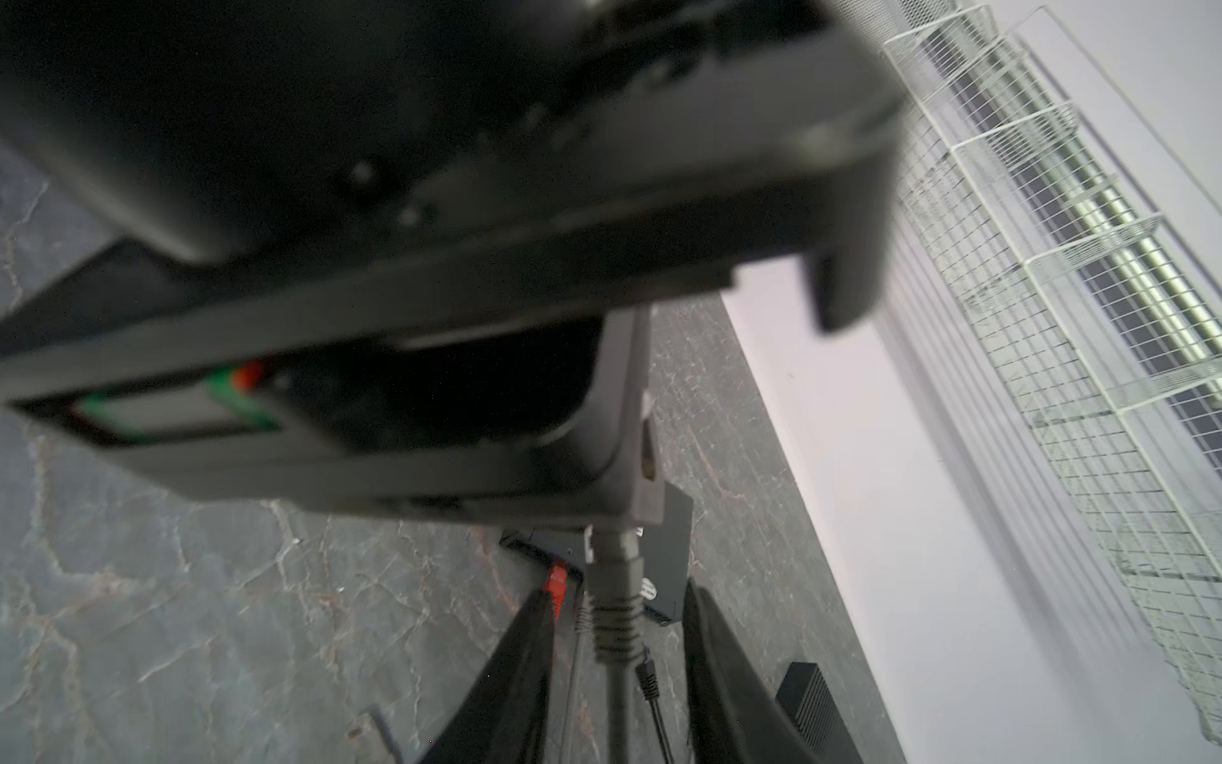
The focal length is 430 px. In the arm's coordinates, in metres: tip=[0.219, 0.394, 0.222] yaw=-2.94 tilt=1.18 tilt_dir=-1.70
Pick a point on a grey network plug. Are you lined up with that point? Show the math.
Grey network plug: pixel (615, 615)
Spot straight below the gripper: (584, 618)
Gap right in the picture: about 0.006 m
Gap up in the picture: about 0.001 m
Picture right, in the arm's axes = (cos(yaw), sin(yaw)) = (cos(-2.94), sin(-2.94)) = (-0.980, -0.200)
Picture up, in the arm's axes = (-sin(yaw), cos(yaw)) = (0.200, -0.980)
Move = gap right * picture right + gap up * picture up = 0.006 * (-0.980, -0.200) + 0.001 * (0.200, -0.980) = (-0.006, -0.002) m
Goal = tip + move = (0.219, 0.394) + (-0.006, -0.002) = (0.213, 0.392) m
Distance to move = sqrt((-0.006)^2 + (-0.002)^2) = 0.006 m
Lined up (within 0.02 m)? 0.006 < 0.02, so yes
